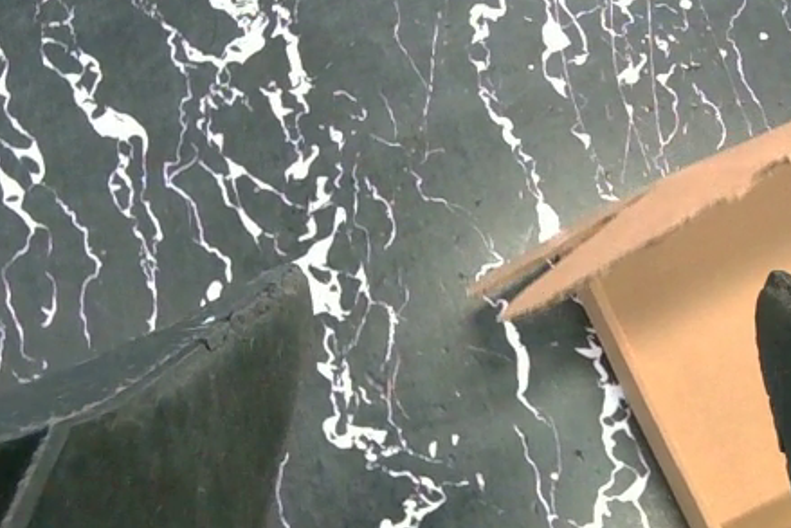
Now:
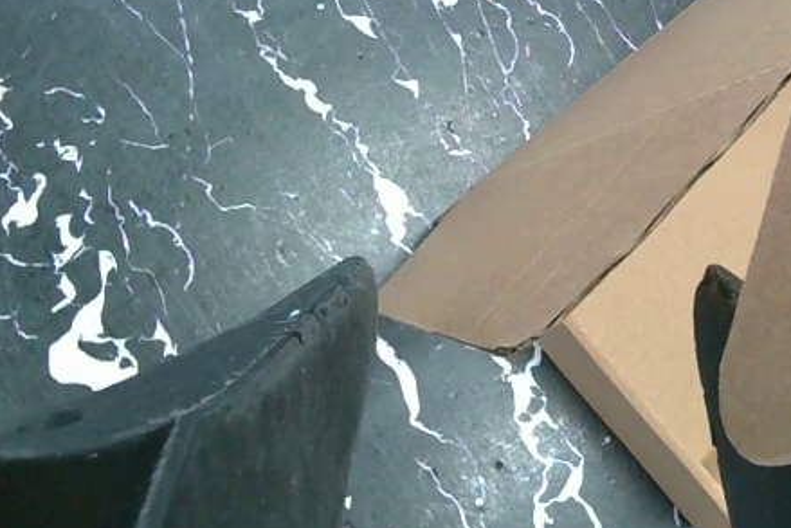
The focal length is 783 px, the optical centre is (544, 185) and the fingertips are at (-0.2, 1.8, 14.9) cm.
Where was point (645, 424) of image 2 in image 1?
[680, 472]
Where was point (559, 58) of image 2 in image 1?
[710, 140]
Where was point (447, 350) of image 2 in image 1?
[560, 349]
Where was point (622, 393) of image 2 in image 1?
[664, 439]
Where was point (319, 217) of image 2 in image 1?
[490, 220]
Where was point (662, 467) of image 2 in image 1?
[693, 517]
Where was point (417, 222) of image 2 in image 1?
[561, 243]
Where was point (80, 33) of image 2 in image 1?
[365, 57]
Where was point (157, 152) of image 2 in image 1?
[392, 148]
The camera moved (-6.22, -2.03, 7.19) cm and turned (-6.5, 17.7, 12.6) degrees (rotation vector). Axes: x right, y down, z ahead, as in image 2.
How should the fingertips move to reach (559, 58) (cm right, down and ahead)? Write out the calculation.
Same point in image 1: (710, 140)
Lens distortion: small
Corrected for the turn = (710, 140) rotated by (6.5, -17.7, -12.6) degrees = (444, 43)
Shift in x = 444 - 559 = -115 px
Pixels from centre = 444 - 544 = -100 px
Depth = (focal length × move right - pixels from centre × move ahead) / shift = (783 × (-6.22) - (-100) × 7.19) / (-115) = (-4870.26 - (-719)) / (-115) = -4151.26 / (-115) = 36.1 cm
Right of the camera = (x - centre x) × depth / focal length = (559 - 544) × 36.1 / 783 = 0.7 cm
Down from the camera = (y - centre y) × depth / focal length = (58 - 185) × 36.1 / 783 = -5.9 cm
From the fingertips = (right, down, depth) - fingertips = (0.7, -5.9, 36.1) - (-0.2, 1.8, 14.9) = (0.9, -7.7, 21.2) cm
Between the fingers? no
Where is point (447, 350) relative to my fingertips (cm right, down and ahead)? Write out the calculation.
Same point in image 1: (560, 349)
Lens distortion: small
Corrected for the turn = (560, 349) rotated by (6.5, -17.7, -12.6) degrees = (342, 282)
Shift in x = 342 - 447 = -105 px
Pixels from centre = 342 - 544 = -202 px
Depth = (focal length × move right - pixels from centre × move ahead) / shift = (783 × (-6.22) - (-202) × 7.19) / (-105) = (-4870.26 - (-1452.38)) / (-105) = -3417.88 / (-105) = 32.6 cm
Right of the camera = (x - centre x) × depth / focal length = (447 - 544) × 32.6 / 783 = -4.0 cm
Down from the camera = (y - centre y) × depth / focal length = (350 - 185) × 32.6 / 783 = 6.9 cm
From the fingertips = (right, down, depth) - fingertips = (-4.0, 6.9, 32.6) - (-0.2, 1.8, 14.9) = (-3.8, 5.1, 17.7) cm
Between the fingers? no
